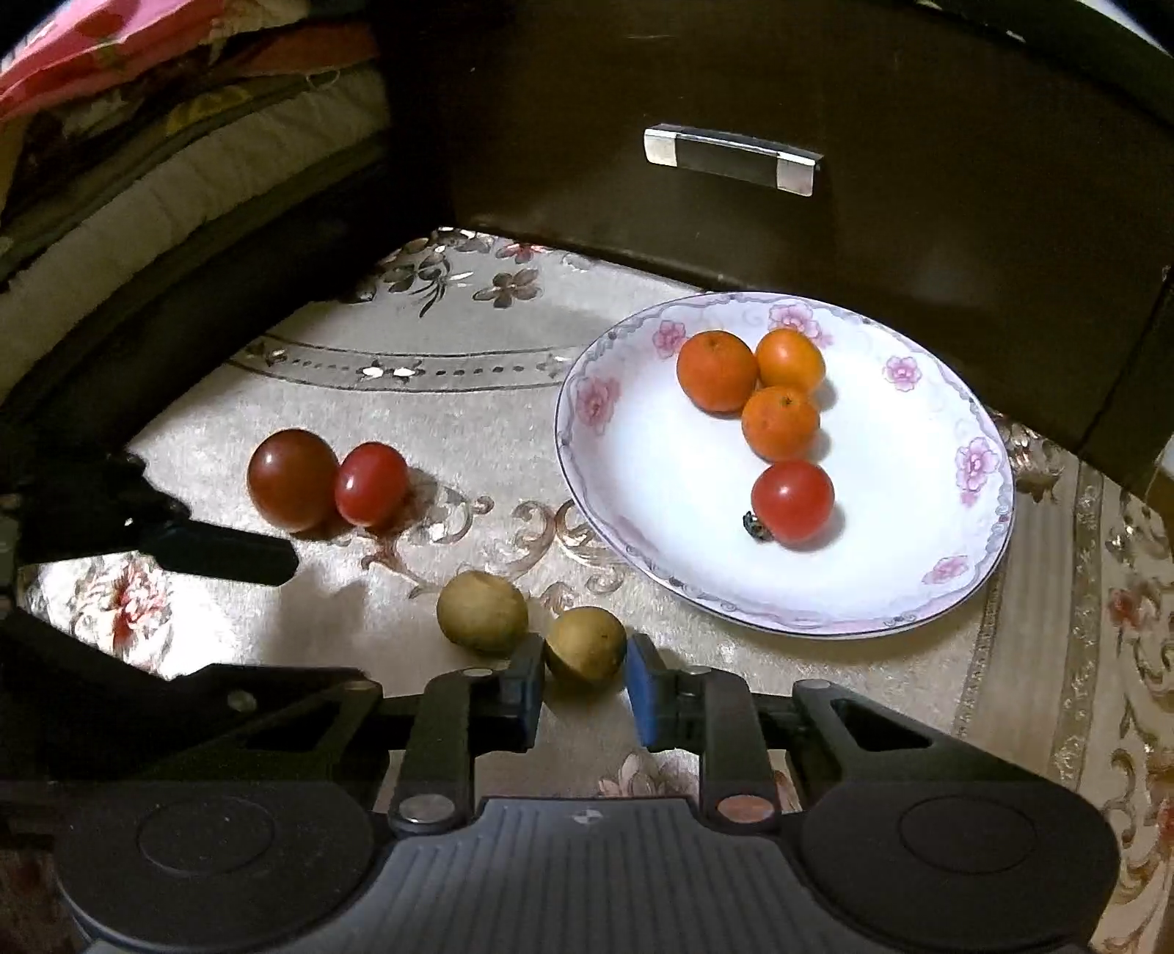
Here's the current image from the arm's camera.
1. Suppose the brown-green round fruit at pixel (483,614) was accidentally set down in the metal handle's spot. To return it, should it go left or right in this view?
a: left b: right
a: left
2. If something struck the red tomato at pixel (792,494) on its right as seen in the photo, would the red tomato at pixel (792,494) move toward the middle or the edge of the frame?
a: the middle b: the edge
a: the middle
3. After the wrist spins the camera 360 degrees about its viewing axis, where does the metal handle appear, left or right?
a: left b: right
b: right
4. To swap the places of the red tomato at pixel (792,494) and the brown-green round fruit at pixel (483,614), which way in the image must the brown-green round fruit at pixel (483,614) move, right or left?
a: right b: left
a: right
